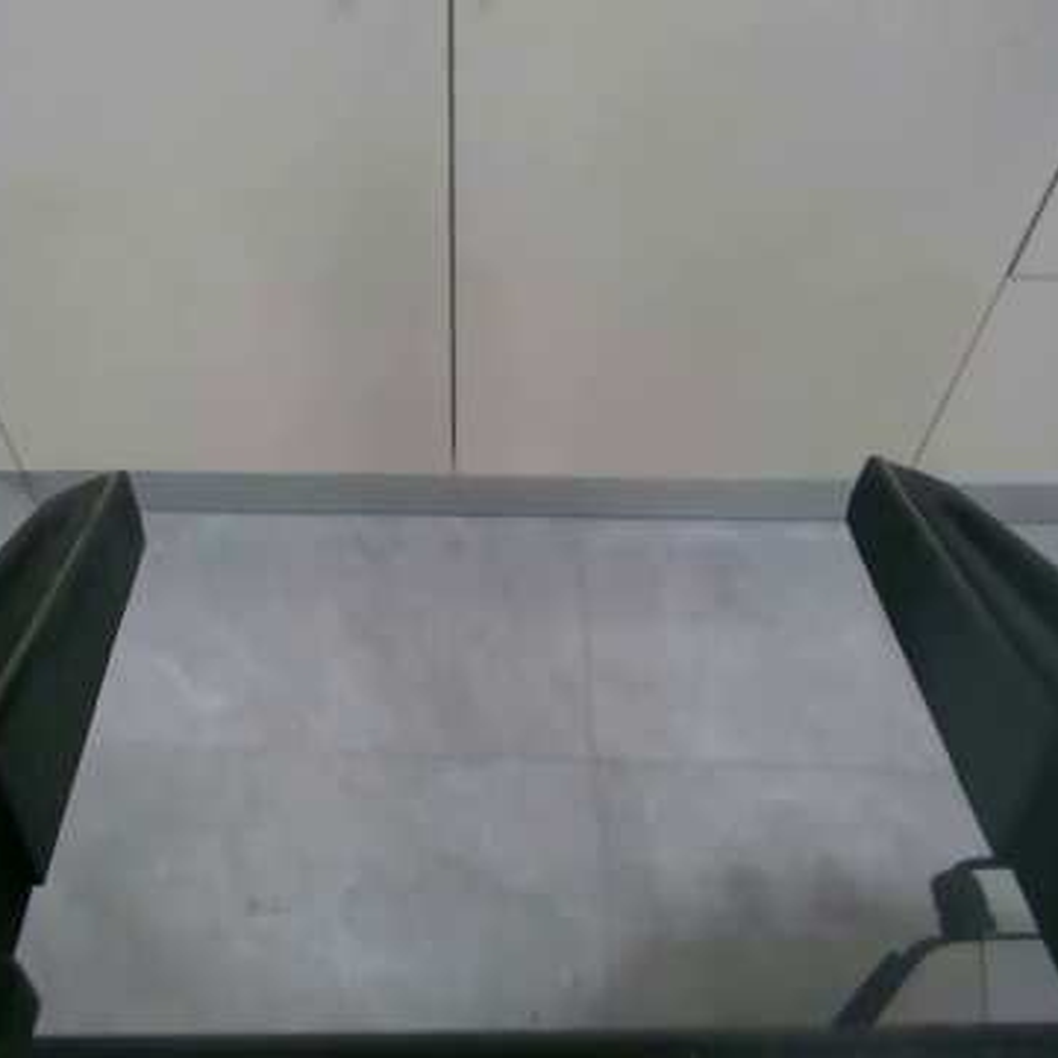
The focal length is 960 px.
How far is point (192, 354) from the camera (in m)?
0.82
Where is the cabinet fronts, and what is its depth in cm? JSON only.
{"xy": [671, 204], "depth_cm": 69.8}
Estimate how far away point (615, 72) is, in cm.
62.5
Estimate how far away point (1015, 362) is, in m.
0.80
